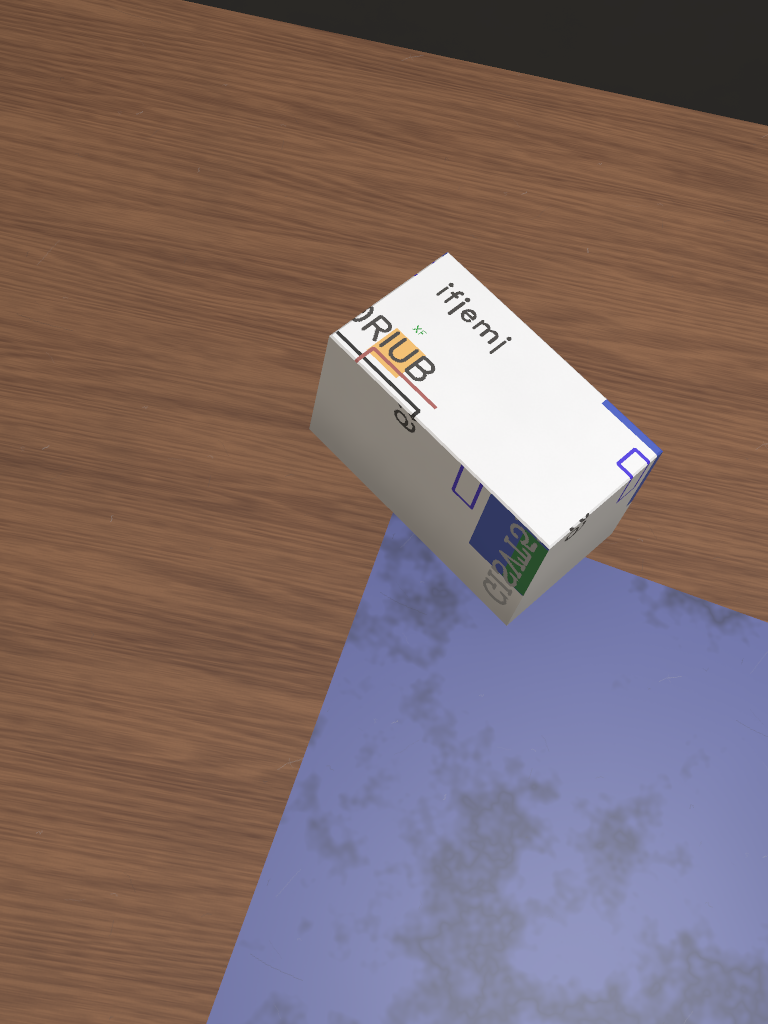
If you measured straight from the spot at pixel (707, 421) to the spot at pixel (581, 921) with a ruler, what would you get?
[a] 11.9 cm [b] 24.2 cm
b
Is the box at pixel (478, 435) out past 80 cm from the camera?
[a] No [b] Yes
a
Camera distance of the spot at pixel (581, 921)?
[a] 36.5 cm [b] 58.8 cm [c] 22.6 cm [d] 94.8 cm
b
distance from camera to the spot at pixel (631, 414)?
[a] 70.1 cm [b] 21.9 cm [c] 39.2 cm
a
